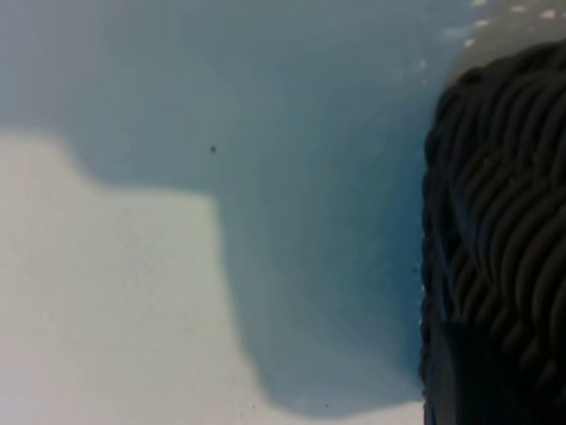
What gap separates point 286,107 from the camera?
0.353 ft

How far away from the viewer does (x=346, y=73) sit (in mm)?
107

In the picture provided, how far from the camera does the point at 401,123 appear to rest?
114mm

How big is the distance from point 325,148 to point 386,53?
26 millimetres

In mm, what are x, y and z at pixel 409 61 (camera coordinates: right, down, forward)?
(28, -33, 108)

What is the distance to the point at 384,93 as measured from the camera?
0.110 meters

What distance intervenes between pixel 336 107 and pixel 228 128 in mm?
26

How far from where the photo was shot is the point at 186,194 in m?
0.113

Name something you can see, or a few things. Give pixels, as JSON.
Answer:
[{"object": "basket", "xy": [495, 240]}]

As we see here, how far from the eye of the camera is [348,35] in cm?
10.3

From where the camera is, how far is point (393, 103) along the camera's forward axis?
111 millimetres

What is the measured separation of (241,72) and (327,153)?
0.029 m

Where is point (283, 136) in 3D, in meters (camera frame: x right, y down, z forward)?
(-0.001, -0.015, 0.111)

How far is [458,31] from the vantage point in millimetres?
106
